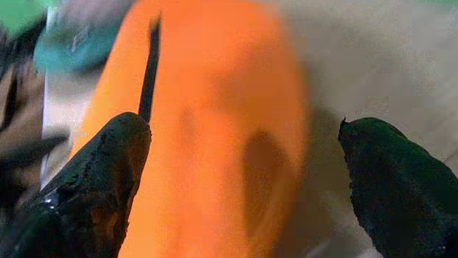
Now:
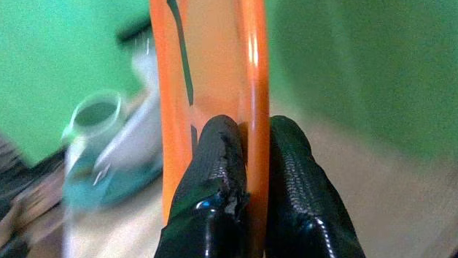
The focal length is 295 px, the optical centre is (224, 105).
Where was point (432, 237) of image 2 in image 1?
out of view
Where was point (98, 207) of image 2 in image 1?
[74, 73]
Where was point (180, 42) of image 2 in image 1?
out of view
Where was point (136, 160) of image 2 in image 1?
[108, 14]
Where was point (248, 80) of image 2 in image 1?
moved
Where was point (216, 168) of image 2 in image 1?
on the gripper
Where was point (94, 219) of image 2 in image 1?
[71, 86]
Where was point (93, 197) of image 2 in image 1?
[69, 63]
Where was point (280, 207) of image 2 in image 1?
on the gripper
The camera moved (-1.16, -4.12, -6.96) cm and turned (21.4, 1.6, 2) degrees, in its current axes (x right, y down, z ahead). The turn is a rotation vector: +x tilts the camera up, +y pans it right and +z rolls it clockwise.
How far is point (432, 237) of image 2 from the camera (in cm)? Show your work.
Match in image 1: out of view, so can't triangulate
Depth ≈ 18.6 cm
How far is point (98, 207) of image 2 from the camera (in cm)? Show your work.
Match in image 1: (74, 73)
Lens distortion: small
With the camera's turn undone = (74, 73) rotated by (-21.4, -1.6, -2) degrees = (59, 191)
Parallax in x = 59 - 98 = -39 px
Pixels from centre = 59 - 224 = -165 px
Depth = (focal length * move right - pixels from centre * move ahead) / parallax = (295 * (-1.16) - (-165) * (-6.96)) / (-39) = (-342.2 - 1148.4) / (-39) = -1490.6 / (-39) = 38.2 cm
